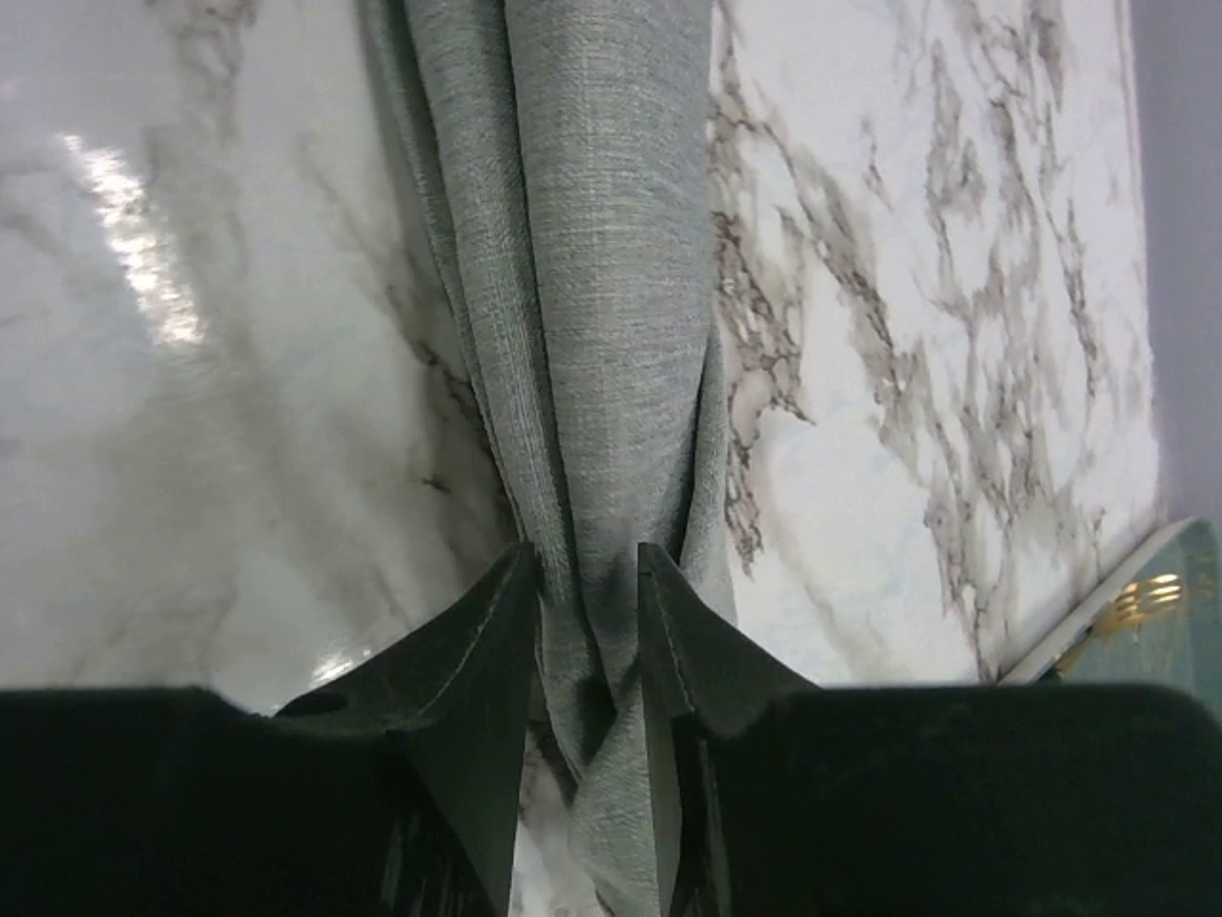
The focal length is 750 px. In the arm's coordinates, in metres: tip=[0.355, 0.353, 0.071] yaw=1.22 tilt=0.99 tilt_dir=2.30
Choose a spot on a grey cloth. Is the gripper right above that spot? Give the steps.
Grey cloth: pixel (548, 115)
Going straight down, the gripper lands at: (546, 551)
Gap right in the image ≈ -0.003 m
Gap up in the image ≈ 0.089 m
Image right, in the arm's axes = (cos(yaw), sin(yaw)) = (cos(1.22), sin(1.22)) = (0.344, 0.939)
Image up, in the arm's axes = (-sin(yaw), cos(yaw)) = (-0.939, 0.344)
Move = gap right × image right + gap up × image up = -0.003 × (0.344, 0.939) + 0.089 × (-0.939, 0.344) = (-0.085, 0.028) m
Goal = tip + move = (0.355, 0.353) + (-0.085, 0.028) = (0.270, 0.381) m
Distance to move = √((-0.085)² + 0.028²) = 0.089 m
Lined up (within 0.02 m)? 0.089 ≥ 0.02, so no
